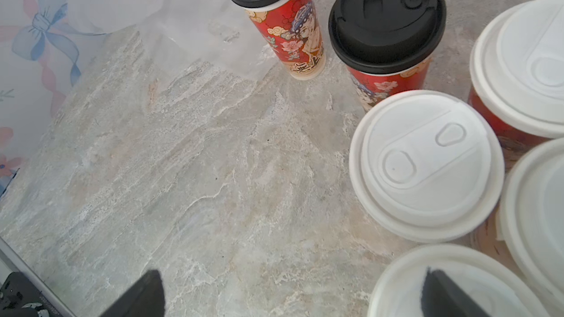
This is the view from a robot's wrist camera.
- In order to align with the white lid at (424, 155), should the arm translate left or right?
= right
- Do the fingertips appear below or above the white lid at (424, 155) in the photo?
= below
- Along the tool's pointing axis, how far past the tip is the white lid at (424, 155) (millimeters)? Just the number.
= 88
